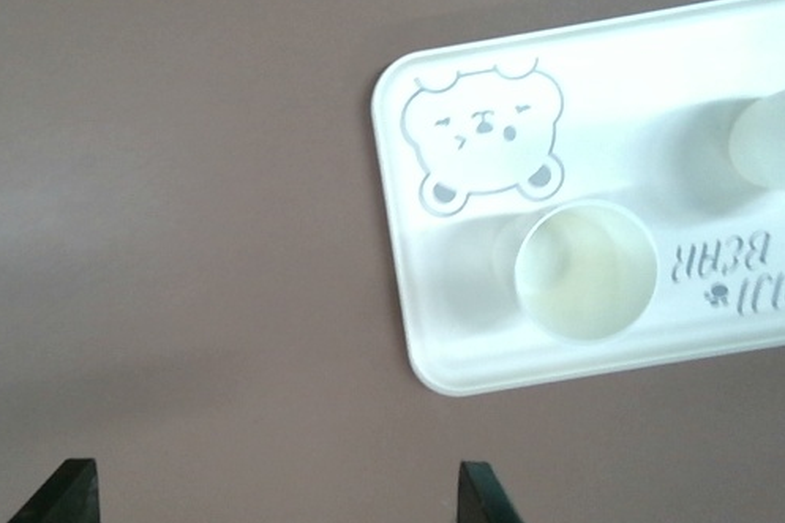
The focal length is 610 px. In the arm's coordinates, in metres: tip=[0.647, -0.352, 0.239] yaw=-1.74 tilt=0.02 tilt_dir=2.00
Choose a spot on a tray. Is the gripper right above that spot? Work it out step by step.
Tray: pixel (621, 106)
Spot straight below the gripper: (308, 318)
Offset right in the picture: about 0.202 m
Offset up in the picture: about 0.134 m
Picture right, in the arm's axes = (cos(yaw), sin(yaw)) = (cos(-1.74), sin(-1.74)) = (-0.168, -0.986)
Picture up, in the arm's axes = (-sin(yaw), cos(yaw)) = (0.986, -0.168)
Move = offset right * picture right + offset up * picture up = 0.202 * (-0.168, -0.986) + 0.134 * (0.986, -0.168) = (0.098, -0.222) m
New position = tip + move = (0.647, -0.352) + (0.098, -0.222) = (0.745, -0.574) m
Length of the move = sqrt(0.098^2 + (-0.222)^2) = 0.243 m
Lined up (within 0.02 m)? 0.243 >= 0.02, so no
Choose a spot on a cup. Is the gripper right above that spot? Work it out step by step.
Cup: pixel (773, 141)
Spot straight below the gripper: (308, 318)
Offset right in the picture: about 0.271 m
Offset up in the picture: about 0.107 m
Picture right, in the arm's axes = (cos(yaw), sin(yaw)) = (cos(-1.74), sin(-1.74)) = (-0.168, -0.986)
Picture up, in the arm's axes = (-sin(yaw), cos(yaw)) = (0.986, -0.168)
Move = offset right * picture right + offset up * picture up = 0.271 * (-0.168, -0.986) + 0.107 * (0.986, -0.168) = (0.060, -0.285) m
New position = tip + move = (0.647, -0.352) + (0.060, -0.285) = (0.707, -0.637) m
Length of the move = sqrt(0.060^2 + (-0.285)^2) = 0.291 m
Lined up (within 0.02 m)? 0.291 >= 0.02, so no
